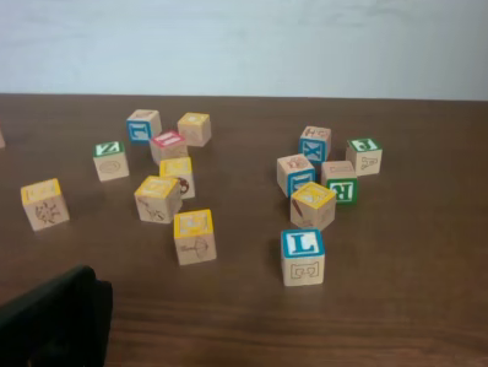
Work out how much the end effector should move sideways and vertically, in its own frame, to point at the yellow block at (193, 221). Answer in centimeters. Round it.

left: 9 cm, then down: 12 cm

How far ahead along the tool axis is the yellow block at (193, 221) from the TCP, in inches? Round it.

8 in

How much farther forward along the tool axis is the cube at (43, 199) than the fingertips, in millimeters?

230 mm

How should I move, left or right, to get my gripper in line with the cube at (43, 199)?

left

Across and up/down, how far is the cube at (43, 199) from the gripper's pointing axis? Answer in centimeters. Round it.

left: 23 cm, then down: 12 cm

